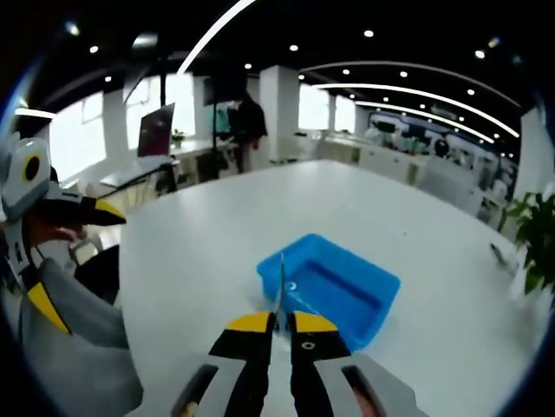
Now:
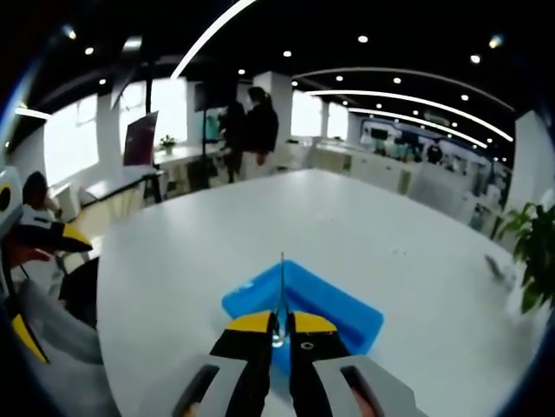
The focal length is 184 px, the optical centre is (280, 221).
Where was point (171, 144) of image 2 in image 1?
[180, 138]
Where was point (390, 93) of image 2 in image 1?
[397, 87]
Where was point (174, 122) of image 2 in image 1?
[184, 116]
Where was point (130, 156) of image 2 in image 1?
[145, 147]
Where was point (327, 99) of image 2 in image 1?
[334, 92]
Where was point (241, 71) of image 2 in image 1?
[247, 66]
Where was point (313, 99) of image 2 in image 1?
[320, 92]
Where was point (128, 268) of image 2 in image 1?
[148, 251]
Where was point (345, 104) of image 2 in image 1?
[352, 97]
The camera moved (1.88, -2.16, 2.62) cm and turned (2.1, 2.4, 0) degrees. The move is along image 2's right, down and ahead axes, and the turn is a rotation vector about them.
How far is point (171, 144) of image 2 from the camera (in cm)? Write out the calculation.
Same point in image 1: (180, 138)
Lens distortion: too large to triangulate
Depth ≈ 240.9 cm
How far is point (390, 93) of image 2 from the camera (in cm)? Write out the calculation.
Same point in image 1: (397, 87)
Lens distortion: too large to triangulate
Depth ≈ 287.9 cm
